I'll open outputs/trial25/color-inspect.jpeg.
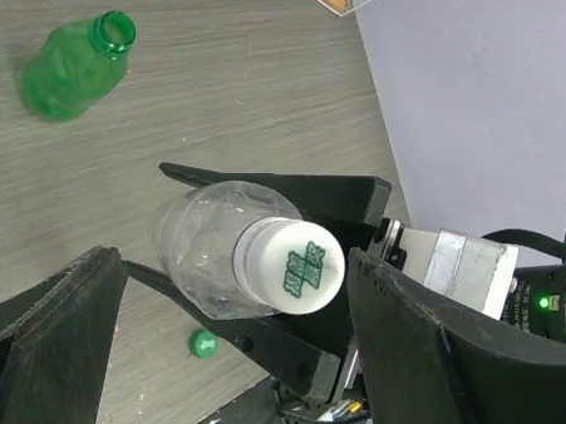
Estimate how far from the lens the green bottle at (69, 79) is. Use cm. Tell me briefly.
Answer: Approximately 35.9 cm.
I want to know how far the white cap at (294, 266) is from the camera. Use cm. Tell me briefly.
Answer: Maybe 15.8 cm.
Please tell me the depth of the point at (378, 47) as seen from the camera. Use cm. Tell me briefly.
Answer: The point at (378, 47) sits about 79.7 cm away.
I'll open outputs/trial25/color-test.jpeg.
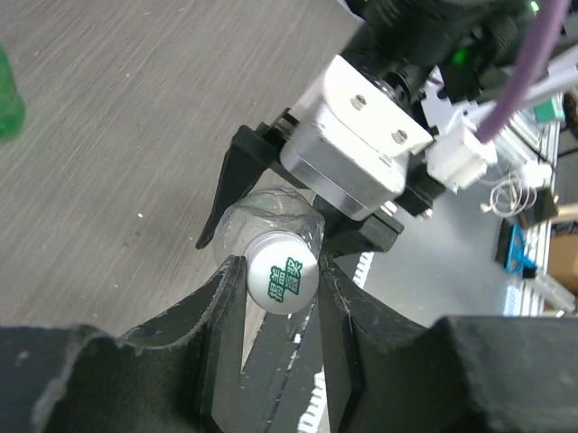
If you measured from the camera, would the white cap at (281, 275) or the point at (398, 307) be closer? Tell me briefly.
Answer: The white cap at (281, 275) is nearer.
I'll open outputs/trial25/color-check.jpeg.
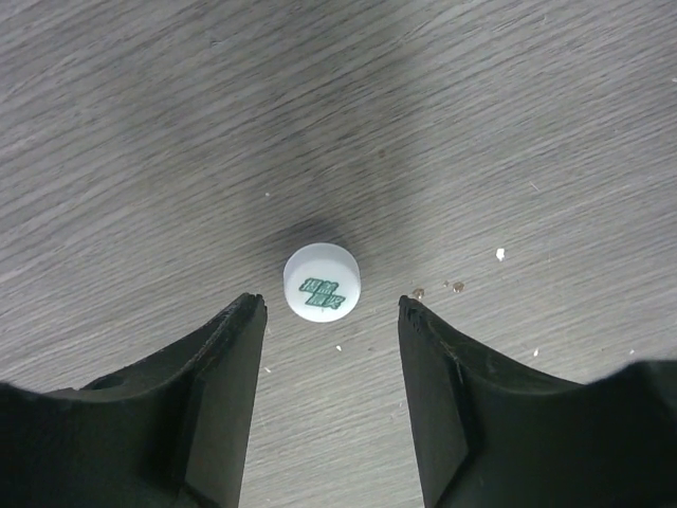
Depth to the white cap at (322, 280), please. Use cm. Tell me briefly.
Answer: About 15.6 cm.
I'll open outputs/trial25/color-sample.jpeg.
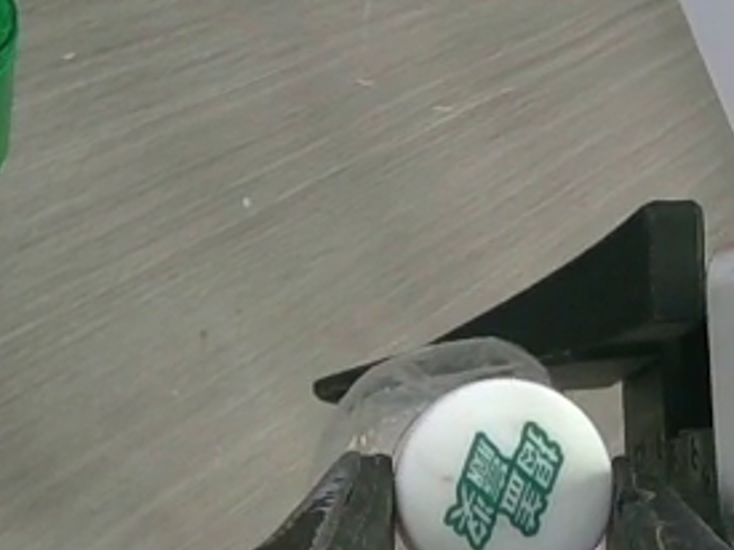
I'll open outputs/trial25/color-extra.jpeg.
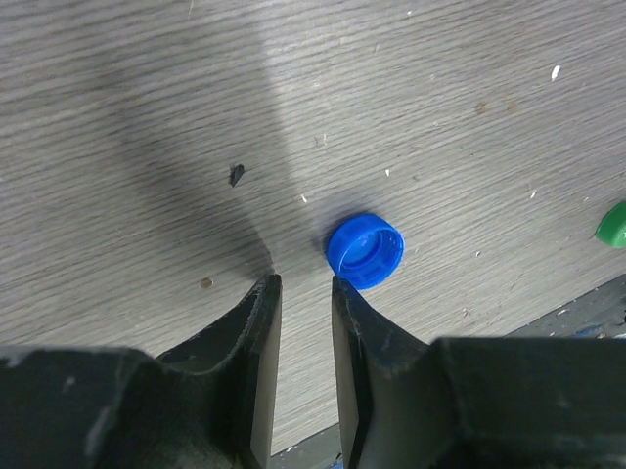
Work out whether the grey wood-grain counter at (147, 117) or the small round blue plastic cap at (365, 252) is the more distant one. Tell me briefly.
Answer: That would be the small round blue plastic cap.
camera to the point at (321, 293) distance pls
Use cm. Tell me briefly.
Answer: 17.0 cm, roughly.
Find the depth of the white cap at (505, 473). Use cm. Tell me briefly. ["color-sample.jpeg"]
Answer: 13.6 cm from the camera.
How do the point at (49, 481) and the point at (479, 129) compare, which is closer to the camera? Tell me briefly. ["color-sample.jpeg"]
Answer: The point at (49, 481) is nearer.
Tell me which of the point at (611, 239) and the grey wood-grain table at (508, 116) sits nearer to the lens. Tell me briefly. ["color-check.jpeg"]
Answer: That would be the grey wood-grain table at (508, 116).
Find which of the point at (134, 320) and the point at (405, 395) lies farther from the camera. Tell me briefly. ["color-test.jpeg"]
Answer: I think the point at (134, 320).
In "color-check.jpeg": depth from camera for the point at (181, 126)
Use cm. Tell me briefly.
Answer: That's 13.7 cm.
